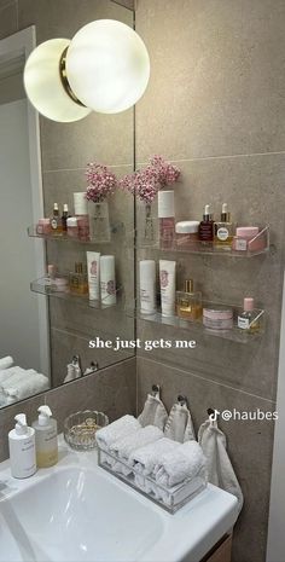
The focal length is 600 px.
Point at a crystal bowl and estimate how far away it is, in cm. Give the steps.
Location: (83, 429)
Edges: (69, 444), (102, 412)
Size in pixels = sqrt((102 - 69)**2 + (444 - 412)**2) = 46 px
Physical size ~ 13.6 cm
Depth = focal length * physical size / size in pixels = 600 * 13.6 / 46 = 177.4 cm
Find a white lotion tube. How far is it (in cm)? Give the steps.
Location: (167, 287)
Edges: (166, 260), (168, 316)
Size in pixels = sqrt((168 - 166)**2 + (316 - 260)**2) = 56 px
Physical size ~ 17.0 cm
Depth = focal length * physical size / size in pixels = 600 * 17.0 / 56 = 182.1 cm
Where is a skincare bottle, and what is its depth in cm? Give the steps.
Location: (22, 448)
Edges: (21, 413), (23, 478)
Size in pixels = sqrt((23 - 21)**2 + (478 - 413)**2) = 65 px
Physical size ~ 17.0 cm
Depth = focal length * physical size / size in pixels = 600 * 17.0 / 65 = 156.9 cm
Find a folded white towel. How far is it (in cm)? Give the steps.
Location: (135, 441)
Edges: (112, 452), (160, 429)
Size in pixels = sqrt((160 - 112)**2 + (452 - 429)**2) = 53 px
Physical size ~ 14.2 cm
Depth = focal length * physical size / size in pixels = 600 * 14.2 / 53 = 160.8 cm
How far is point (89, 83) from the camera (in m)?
1.653
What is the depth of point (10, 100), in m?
1.624
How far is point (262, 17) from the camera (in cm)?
157.3
